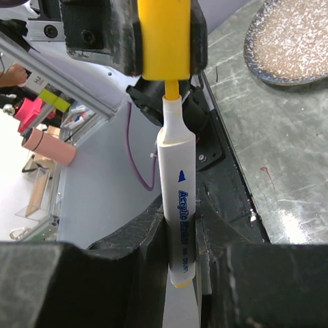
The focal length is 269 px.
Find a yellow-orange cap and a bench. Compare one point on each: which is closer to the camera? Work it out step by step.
Yellow-orange cap: at (165, 38), depth ≈ 6.7 cm
Bench: at (310, 136), depth ≈ 36.0 cm
Comparison: 6.7 < 36.0
Closer: yellow-orange cap
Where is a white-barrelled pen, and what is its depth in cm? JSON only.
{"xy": [177, 198], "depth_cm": 10.2}
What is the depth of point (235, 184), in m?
0.40
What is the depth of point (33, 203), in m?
1.92
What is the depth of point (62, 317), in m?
0.03
